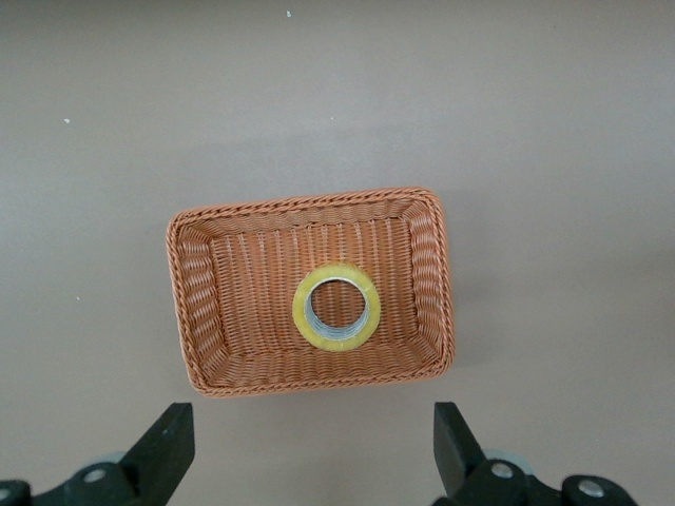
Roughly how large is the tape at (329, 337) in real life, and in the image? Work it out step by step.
Real size ≈ 11.1 cm
Opposite edges: (316, 268), (355, 347)
Size in pixels = √((355 − 316)² + (347 − 268)²) = 88 px
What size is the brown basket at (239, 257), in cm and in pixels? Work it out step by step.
Real size ≈ 34.0 cm
Opposite edges: (176, 305), (449, 280)
Size in pixels = √((449 − 176)² + (305 − 280)²) = 274 px
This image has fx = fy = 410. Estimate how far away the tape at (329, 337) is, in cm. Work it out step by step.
Depth = focal length × real size / size in pixels = 410 × 11.1 / 88 = 51.7 cm
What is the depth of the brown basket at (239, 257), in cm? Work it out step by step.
Depth = focal length × real size / size in pixels = 410 × 34.0 / 274 = 50.9 cm
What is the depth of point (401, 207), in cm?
52.2
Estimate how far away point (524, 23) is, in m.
0.53
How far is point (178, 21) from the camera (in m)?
0.53
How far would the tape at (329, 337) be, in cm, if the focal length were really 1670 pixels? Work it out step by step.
Depth = focal length × real size / size in pixels = 1670 × 11.1 / 88 = 210.6 cm
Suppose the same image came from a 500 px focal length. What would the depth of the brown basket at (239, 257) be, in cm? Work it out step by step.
Depth = focal length × real size / size in pixels = 500 × 34.0 / 274 = 62.0 cm
